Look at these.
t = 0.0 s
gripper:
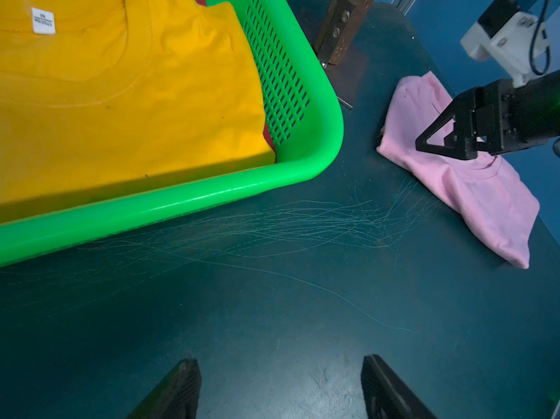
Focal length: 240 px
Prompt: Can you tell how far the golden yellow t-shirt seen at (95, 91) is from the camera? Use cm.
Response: 20.0

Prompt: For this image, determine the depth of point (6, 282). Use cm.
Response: 16.4

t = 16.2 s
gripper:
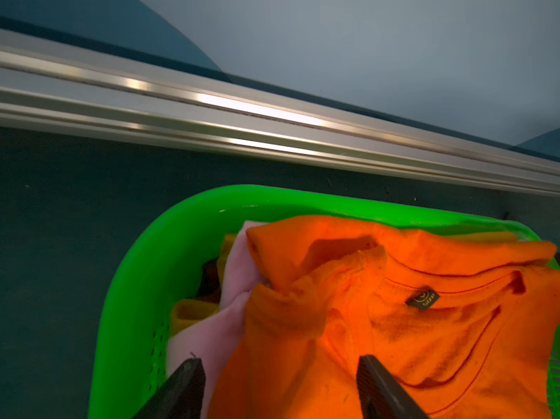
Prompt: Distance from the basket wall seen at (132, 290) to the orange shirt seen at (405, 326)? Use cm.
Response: 17.8

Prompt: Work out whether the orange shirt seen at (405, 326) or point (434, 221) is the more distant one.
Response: point (434, 221)

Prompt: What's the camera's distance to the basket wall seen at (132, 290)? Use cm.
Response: 11.0

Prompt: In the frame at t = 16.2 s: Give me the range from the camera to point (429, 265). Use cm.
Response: 17.4

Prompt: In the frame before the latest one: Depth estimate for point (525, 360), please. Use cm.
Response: 29.9

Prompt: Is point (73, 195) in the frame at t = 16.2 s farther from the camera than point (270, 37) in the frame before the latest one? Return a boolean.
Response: false

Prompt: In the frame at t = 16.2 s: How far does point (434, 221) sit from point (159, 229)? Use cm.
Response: 20.8

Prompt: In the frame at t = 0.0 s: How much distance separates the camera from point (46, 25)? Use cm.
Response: 19.6

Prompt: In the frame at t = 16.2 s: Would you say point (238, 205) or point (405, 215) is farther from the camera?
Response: point (405, 215)

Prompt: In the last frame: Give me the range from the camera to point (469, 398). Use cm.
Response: 18.4

